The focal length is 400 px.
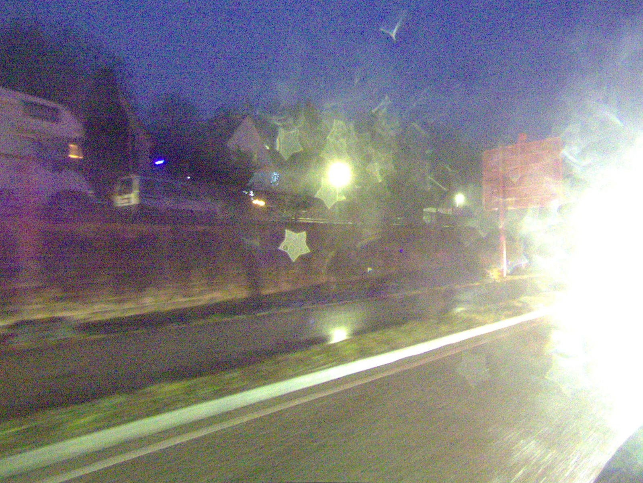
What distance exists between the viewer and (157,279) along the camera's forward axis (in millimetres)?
9577

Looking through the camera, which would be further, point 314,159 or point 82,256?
point 314,159

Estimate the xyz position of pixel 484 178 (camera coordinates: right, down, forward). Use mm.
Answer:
(7013, -2610, 17128)

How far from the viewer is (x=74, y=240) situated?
8.14 m

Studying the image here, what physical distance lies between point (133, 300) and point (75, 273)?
1361mm

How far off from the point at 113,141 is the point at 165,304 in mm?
25303

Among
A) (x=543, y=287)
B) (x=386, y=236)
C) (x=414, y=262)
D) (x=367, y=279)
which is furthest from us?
(x=414, y=262)

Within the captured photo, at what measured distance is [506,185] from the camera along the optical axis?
1643cm

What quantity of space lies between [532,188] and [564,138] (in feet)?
6.77

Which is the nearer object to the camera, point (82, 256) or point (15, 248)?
point (15, 248)

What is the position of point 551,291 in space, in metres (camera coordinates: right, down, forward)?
(6.20, 1.29, 10.76)

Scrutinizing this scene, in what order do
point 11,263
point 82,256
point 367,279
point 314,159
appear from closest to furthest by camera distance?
1. point 11,263
2. point 82,256
3. point 367,279
4. point 314,159

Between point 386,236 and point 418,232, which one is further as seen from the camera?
point 418,232

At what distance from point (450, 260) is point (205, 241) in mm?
23384

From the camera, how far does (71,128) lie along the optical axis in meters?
10.2

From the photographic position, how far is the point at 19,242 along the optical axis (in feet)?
24.0

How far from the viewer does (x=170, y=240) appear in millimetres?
10057

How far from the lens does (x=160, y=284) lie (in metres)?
9.65

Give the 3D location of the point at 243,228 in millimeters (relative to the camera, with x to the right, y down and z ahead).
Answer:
(-2411, -378, 12349)

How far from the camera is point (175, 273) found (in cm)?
1005

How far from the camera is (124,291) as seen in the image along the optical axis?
350 inches

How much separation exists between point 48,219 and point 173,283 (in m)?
3.09

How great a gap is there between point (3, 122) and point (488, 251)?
40609 millimetres
